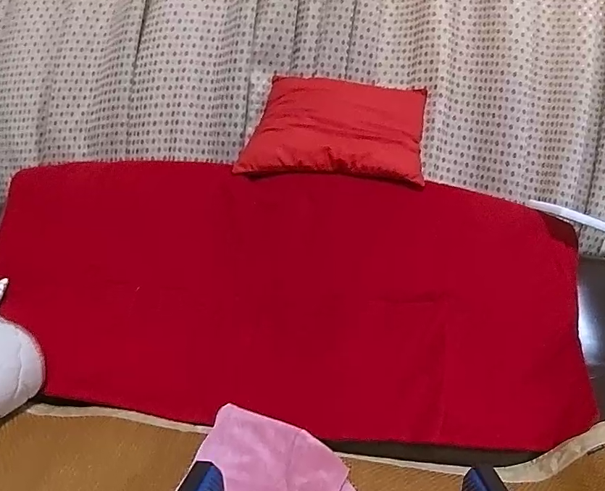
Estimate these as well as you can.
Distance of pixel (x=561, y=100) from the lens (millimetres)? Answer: The camera is 992 mm from pixel (x=561, y=100).
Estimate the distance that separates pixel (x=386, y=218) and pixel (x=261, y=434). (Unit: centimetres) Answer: I'd say 49.8 cm.
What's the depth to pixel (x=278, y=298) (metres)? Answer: Close to 0.817 m.
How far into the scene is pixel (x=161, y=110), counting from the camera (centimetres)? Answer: 108.7 cm from the camera.
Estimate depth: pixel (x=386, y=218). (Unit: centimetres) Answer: Maybe 86.1 cm.
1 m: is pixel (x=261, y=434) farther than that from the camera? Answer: No.
